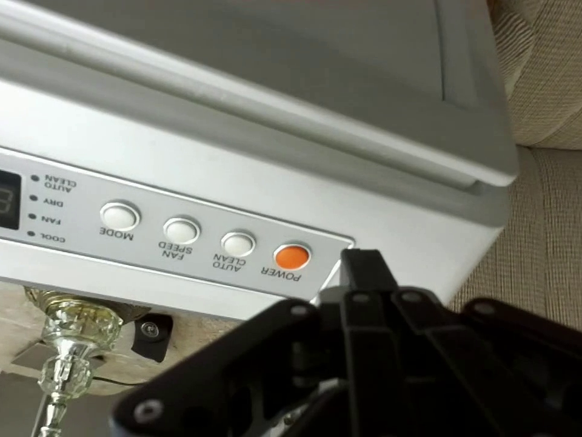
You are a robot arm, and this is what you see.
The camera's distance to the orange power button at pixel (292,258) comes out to eight inches.
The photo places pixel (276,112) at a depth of seven inches.
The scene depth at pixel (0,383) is forty-three inches.
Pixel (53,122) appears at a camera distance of six inches.
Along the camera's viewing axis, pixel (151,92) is six inches out.
